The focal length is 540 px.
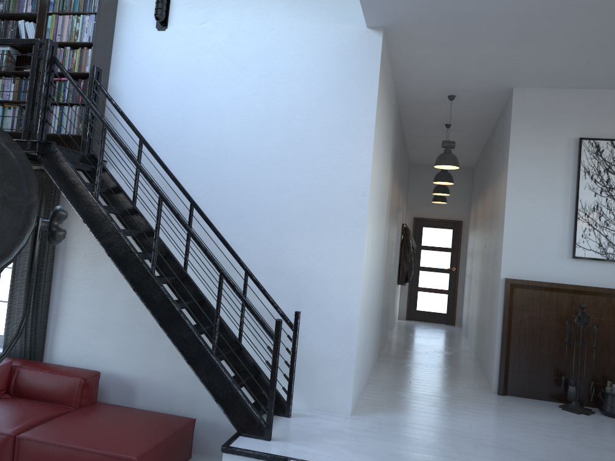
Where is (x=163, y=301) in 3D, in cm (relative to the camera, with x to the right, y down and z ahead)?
(-107, 53, 406)

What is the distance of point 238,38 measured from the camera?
495 centimetres

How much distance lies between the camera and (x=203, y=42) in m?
5.02

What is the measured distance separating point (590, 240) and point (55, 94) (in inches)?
217

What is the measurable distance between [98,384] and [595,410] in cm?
480

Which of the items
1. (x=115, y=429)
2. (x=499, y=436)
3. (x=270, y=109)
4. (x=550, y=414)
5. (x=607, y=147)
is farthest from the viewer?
(x=607, y=147)

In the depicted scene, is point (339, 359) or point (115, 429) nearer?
point (115, 429)

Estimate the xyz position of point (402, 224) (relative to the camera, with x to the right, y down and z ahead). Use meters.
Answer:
(1.78, -0.11, 10.24)

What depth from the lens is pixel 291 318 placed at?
4.71m

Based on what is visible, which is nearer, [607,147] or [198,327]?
[198,327]

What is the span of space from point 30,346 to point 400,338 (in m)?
5.63

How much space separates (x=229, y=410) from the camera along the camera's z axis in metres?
3.91

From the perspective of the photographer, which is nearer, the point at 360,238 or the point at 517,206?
the point at 360,238

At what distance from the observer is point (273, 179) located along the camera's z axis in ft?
15.8

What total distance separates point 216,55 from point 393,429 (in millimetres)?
3583

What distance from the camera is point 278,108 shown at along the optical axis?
4.83 m

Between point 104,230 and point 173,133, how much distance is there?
4.21ft

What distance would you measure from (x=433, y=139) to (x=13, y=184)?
8596mm

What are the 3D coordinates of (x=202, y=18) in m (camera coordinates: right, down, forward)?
(-0.98, -1.99, 5.04)

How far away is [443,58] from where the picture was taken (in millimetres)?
5256

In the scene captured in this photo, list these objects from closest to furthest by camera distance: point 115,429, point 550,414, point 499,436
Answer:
point 115,429 < point 499,436 < point 550,414

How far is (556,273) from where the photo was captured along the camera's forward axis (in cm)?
577

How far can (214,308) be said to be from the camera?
487cm
